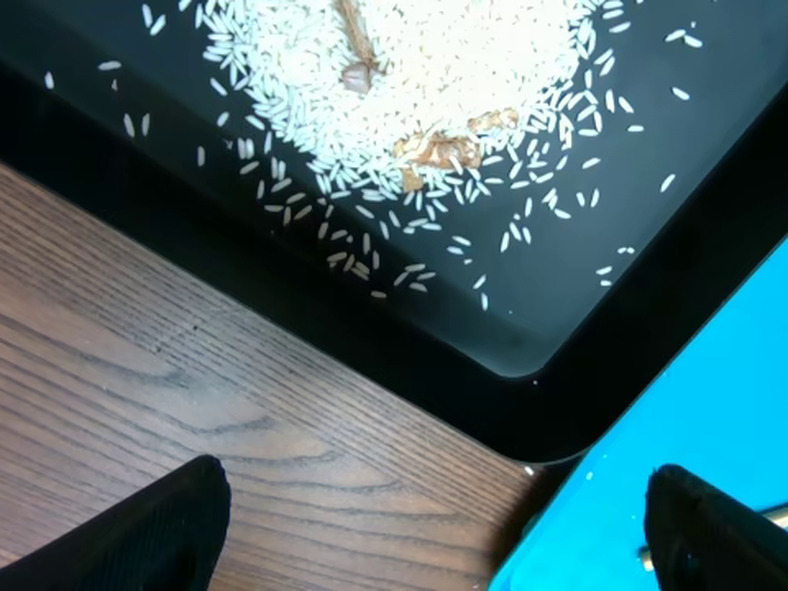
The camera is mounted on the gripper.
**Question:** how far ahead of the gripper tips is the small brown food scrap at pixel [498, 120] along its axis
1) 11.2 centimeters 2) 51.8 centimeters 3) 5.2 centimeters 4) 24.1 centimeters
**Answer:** 1) 11.2 centimeters

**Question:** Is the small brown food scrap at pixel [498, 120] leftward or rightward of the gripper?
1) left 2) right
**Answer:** 2) right

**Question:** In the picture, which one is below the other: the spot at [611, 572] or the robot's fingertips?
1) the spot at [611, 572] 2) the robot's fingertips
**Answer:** 1) the spot at [611, 572]

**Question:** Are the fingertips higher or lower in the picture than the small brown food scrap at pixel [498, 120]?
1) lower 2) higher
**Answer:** 1) lower

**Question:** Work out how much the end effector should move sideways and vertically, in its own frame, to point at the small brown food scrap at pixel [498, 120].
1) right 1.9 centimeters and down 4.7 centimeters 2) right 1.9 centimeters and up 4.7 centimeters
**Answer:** 2) right 1.9 centimeters and up 4.7 centimeters

